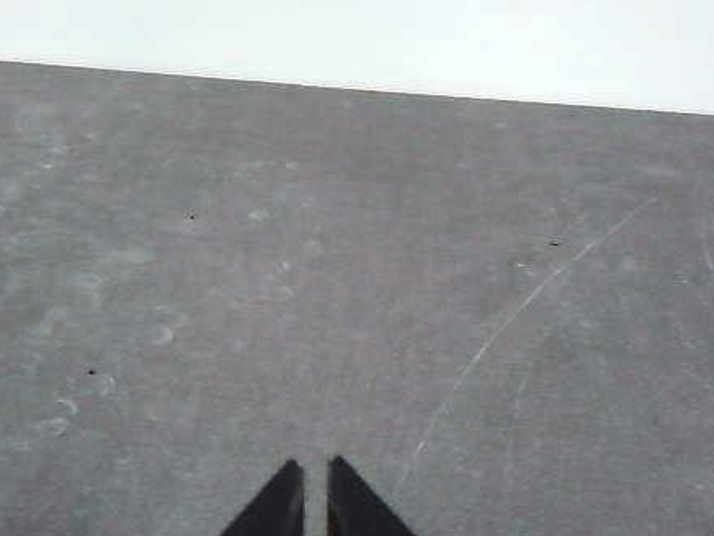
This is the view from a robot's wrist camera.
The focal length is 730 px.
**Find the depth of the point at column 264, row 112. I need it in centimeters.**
63.8 cm

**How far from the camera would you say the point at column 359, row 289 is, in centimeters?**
40.2 cm

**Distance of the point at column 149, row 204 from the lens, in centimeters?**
46.5 cm

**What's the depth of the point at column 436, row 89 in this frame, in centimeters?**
71.7 cm

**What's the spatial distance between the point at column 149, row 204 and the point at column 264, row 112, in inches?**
8.0 in

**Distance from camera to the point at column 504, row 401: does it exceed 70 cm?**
Nope

